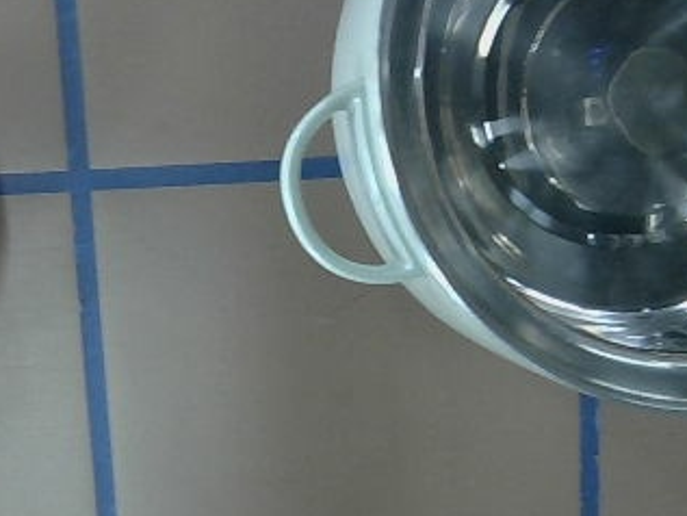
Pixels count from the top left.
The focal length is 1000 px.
Input: Measure how far the point at [347, 124] and the point at [356, 198] are from each other. Give it in inches.
Output: 1.6 in
Input: Can you tell if the point at [1, 70] is more than 30 in away from the camera? Yes or no?
Output: No
Input: the depth at the point at [141, 105] in inches?
Output: 18.3 in
Input: the depth at the point at [347, 124] in inches?
Output: 15.0 in
Input: the point at [356, 198] or the point at [336, 447] nearer to camera
Output: The point at [356, 198]
